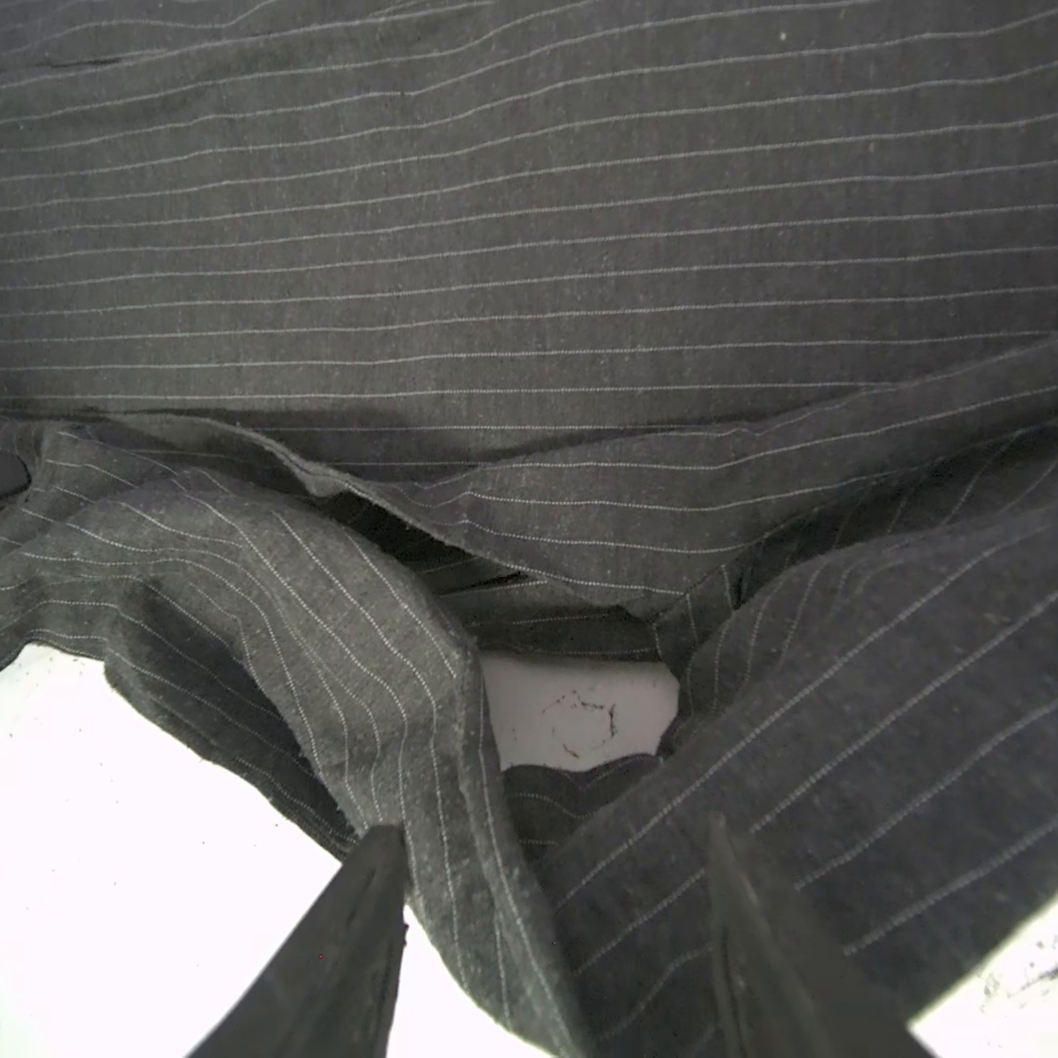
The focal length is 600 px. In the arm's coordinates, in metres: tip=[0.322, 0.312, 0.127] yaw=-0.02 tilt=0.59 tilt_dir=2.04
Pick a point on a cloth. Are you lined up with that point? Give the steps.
Cloth: at (838, 354)
Spot straight below the gripper: (639, 692)
Offset right in the image ~ 0.062 m
Offset up in the image ~ 0.101 m
Image right, in the arm's axes = (cos(yaw), sin(yaw)) = (cos(-0.02), sin(-0.02)) = (1.000, -0.020)
Image up, in the arm's axes = (-sin(yaw), cos(yaw)) = (0.020, 1.000)
Move = offset right * image right + offset up * image up = 0.062 * (1.000, -0.020) + 0.101 * (0.020, 1.000) = (0.064, 0.100) m
Target = tip + move = (0.322, 0.312) + (0.064, 0.100) = (0.386, 0.412) m
Distance to move = sqrt(0.064**2 + 0.100**2) = 0.119 m
Lined up (within 0.02 m)? 0.119 >= 0.02, so no
